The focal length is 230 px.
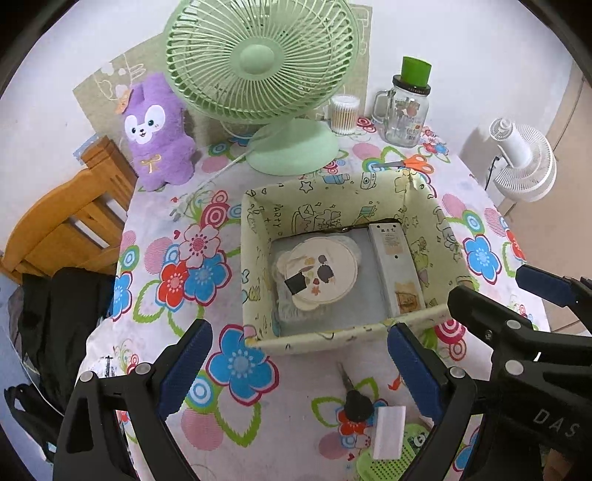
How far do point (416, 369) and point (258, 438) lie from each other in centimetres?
22.0

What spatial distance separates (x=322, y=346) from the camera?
161 millimetres

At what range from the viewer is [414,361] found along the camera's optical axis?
0.08 meters

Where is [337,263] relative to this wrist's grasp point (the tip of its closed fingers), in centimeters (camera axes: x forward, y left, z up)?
(10.0, -4.1, 2.9)

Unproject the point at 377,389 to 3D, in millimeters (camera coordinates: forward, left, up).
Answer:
(214, -89, -147)

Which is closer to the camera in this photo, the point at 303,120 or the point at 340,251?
the point at 340,251

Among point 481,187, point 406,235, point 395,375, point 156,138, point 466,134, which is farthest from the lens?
point 466,134

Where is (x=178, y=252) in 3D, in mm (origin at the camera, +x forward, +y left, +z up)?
(314, 184, 10)

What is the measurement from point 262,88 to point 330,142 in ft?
0.72

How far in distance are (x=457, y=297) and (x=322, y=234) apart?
21.2 centimetres

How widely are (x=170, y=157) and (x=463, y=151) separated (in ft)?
3.00

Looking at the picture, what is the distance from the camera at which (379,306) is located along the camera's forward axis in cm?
25.0

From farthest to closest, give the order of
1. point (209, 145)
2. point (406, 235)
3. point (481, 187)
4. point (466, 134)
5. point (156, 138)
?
point (466, 134), point (209, 145), point (481, 187), point (156, 138), point (406, 235)

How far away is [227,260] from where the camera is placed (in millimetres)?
301

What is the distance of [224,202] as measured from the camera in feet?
1.15

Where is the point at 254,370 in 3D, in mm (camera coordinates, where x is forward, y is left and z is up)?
(235, 50, -128)

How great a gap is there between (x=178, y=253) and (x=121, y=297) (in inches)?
5.14

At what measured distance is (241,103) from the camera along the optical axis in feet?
0.69

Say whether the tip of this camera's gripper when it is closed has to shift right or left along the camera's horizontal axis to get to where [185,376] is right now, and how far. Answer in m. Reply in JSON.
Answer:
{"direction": "left", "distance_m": 0.047}

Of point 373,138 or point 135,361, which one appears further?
point 373,138

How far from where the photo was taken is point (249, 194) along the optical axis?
22.1cm

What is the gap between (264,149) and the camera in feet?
1.23

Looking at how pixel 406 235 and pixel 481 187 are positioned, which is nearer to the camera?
pixel 406 235

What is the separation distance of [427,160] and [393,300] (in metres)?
0.32

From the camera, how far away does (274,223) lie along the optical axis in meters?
0.27

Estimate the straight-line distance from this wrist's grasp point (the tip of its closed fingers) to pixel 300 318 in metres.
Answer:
0.10

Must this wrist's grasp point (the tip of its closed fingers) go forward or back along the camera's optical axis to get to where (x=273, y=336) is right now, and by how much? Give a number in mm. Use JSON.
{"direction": "forward", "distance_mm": 76}
